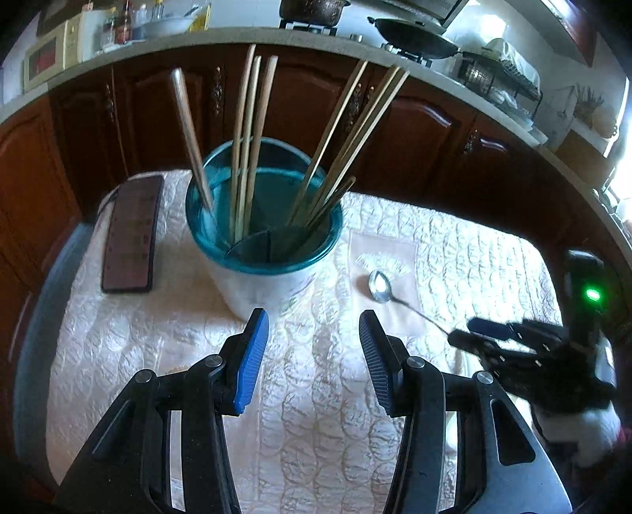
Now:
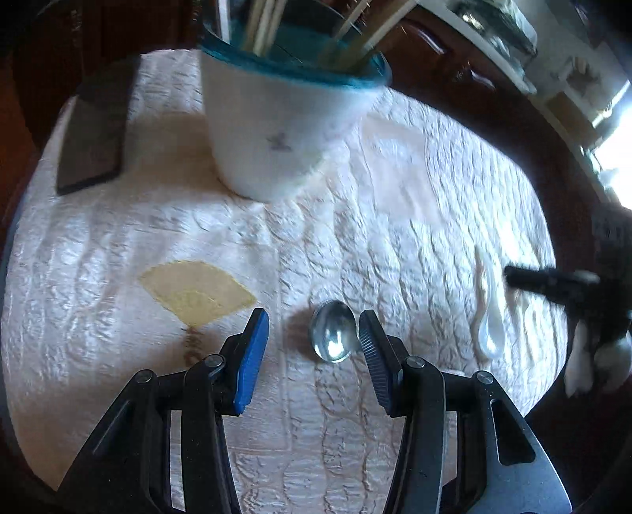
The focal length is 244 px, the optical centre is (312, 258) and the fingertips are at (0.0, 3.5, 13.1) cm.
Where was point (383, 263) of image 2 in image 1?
[350, 377]
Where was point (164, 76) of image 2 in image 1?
[181, 203]
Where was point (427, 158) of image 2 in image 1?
[416, 266]
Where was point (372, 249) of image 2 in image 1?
[343, 364]
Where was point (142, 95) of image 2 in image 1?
[165, 219]
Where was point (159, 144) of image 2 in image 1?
[180, 268]
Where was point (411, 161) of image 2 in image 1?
[399, 272]
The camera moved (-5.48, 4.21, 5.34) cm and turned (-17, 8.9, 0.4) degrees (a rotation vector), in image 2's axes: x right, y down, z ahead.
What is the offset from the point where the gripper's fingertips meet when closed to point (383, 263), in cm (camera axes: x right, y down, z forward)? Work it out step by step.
In image 1: (350, 377)
Lens distortion: small
With the camera's turn undone = (350, 377) rotated by (17, -8.9, -0.4) degrees = (310, 296)
Disparity in x = 310 - 383 = -73 px
Pixels from centre = 310 - 312 = -2 px
Depth = (focal length * move right - pixels from centre * move ahead) / disparity = (244 * (-5.48) - (-2) * 5.34) / (-73) = (-1337.12 - (-10.68)) / (-73) = -1326.44 / (-73) = 18.2 cm
Right of the camera = (x - centre x) * depth / focal length = (383 - 312) * 18.2 / 244 = 5.3 cm
Down from the camera = (y - centre y) * depth / focal length = (263 - 258) * 18.2 / 244 = 0.4 cm
Offset = (right, down, depth) - fingertips = (5.3, 0.4, 18.2) - (0.0, 3.5, 13.1) = (5.3, -3.1, 5.1) cm
Is that point where the fingertips would close? no
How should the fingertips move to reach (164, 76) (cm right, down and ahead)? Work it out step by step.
In image 1: (181, 203)
Lens distortion: too large to triangulate
Estimated depth ~ 16.0 cm
Right of the camera ~ -15.1 cm
Down from the camera ~ -18.5 cm
Offset = (right, down, depth) - fingertips = (-15.1, -18.5, 16.0) - (0.0, 3.5, 13.1) = (-15.1, -22.0, 2.9) cm
Is that point where the fingertips would close? no
